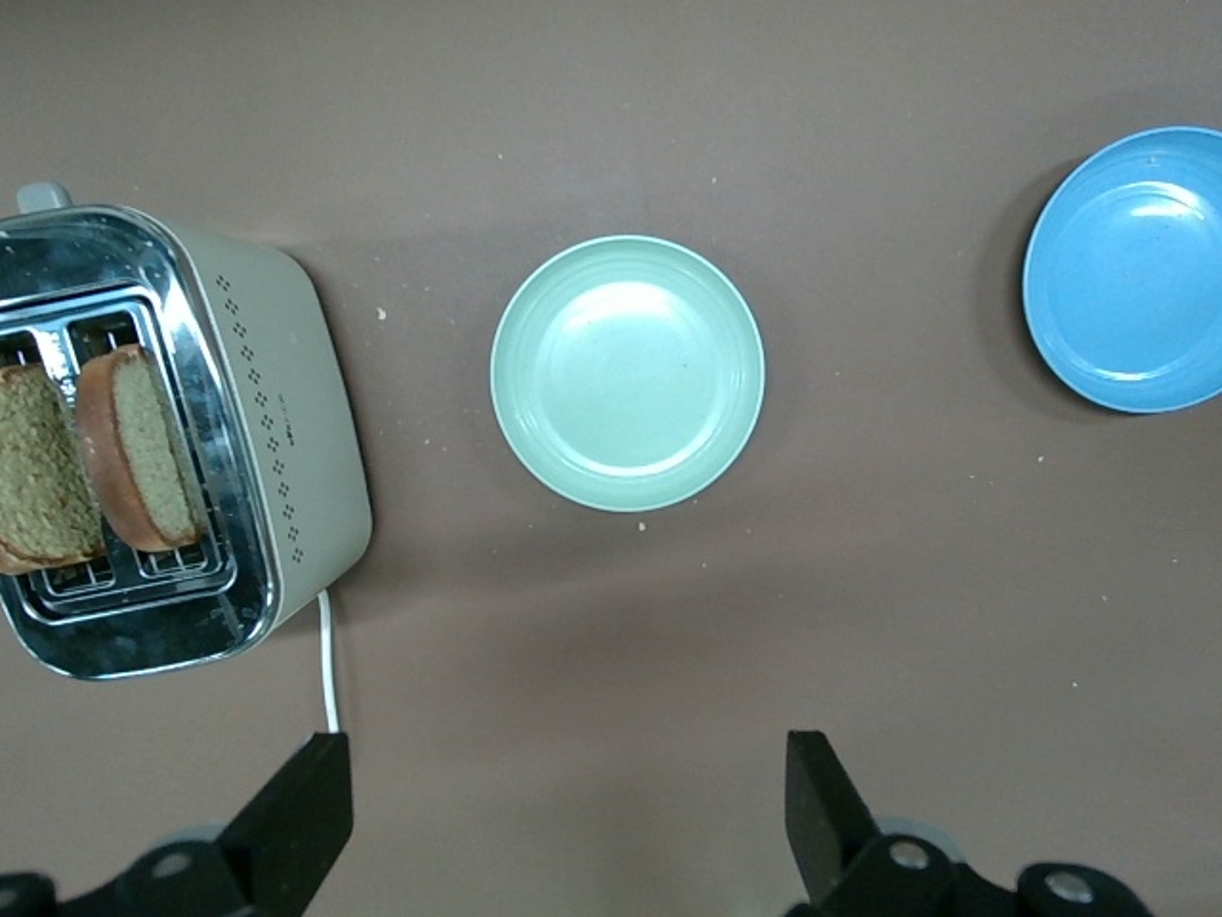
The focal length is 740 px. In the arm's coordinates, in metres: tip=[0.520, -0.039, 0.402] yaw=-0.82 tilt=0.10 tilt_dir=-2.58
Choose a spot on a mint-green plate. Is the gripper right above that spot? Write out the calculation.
Mint-green plate: pixel (627, 375)
Spot straight below the gripper: (613, 447)
Error right in the image ≈ 0.011 m
Error up in the image ≈ 0.054 m
Image right, in the arm's axes = (cos(yaw), sin(yaw)) = (cos(-0.82), sin(-0.82)) = (0.682, -0.731)
Image up, in the arm's axes = (-sin(yaw), cos(yaw)) = (0.731, 0.682)
Move = error right * image right + error up * image up = 0.011 * (0.682, -0.731) + 0.054 * (0.731, 0.682) = (0.047, 0.029) m
New position = tip + move = (0.520, -0.039) + (0.047, 0.029) = (0.567, -0.010) m
Distance to move = sqrt(0.047^2 + 0.029^2) = 0.055 m
Lined up (within 0.02 m)? 0.055 >= 0.02, so no
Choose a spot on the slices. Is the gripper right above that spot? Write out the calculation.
Slices: pixel (134, 449)
Spot straight below the gripper: (613, 447)
Error right in the image ≈ -0.228 m
Error up in the image ≈ 0.037 m
Image right, in the arm's axes = (cos(yaw), sin(yaw)) = (cos(-0.82), sin(-0.82)) = (0.682, -0.731)
Image up, in the arm's axes = (-sin(yaw), cos(yaw)) = (0.731, 0.682)
Move = error right * image right + error up * image up = -0.228 * (0.682, -0.731) + 0.037 * (0.731, 0.682) = (-0.128, 0.192) m
New position = tip + move = (0.520, -0.039) + (-0.128, 0.192) = (0.392, 0.153) m
Distance to move = sqrt((-0.128)^2 + 0.192^2) = 0.231 m
Lined up (within 0.02 m)? 0.231 >= 0.02, so no
